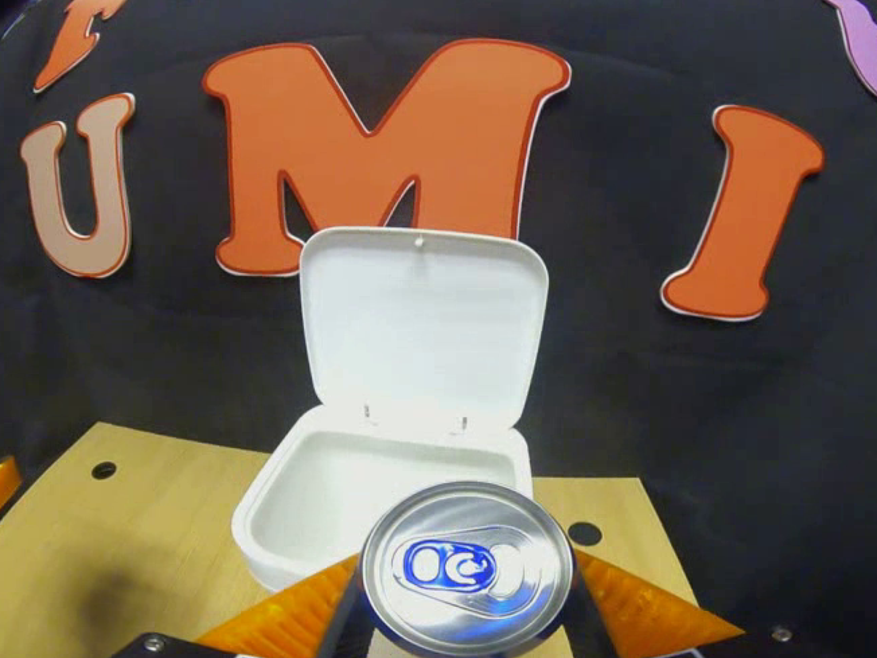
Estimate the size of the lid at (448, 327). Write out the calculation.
Physical size: about 18.5 cm
Opposite edges: (303, 319), (540, 333)
Size in pixels = sqrt((540 - 303)^2 + (333 - 319)^2) = 237 px
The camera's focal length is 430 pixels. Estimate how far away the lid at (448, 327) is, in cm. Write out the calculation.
Distance = focal length * physical size / size in pixels = 430 * 18.5 / 237 = 33.6 cm
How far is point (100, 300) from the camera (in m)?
0.421
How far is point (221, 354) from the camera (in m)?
0.487
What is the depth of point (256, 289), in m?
0.427
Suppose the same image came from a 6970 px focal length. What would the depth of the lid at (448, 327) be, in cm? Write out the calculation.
Distance = focal length * physical size / size in pixels = 6970 * 18.5 / 237 = 544.1 cm
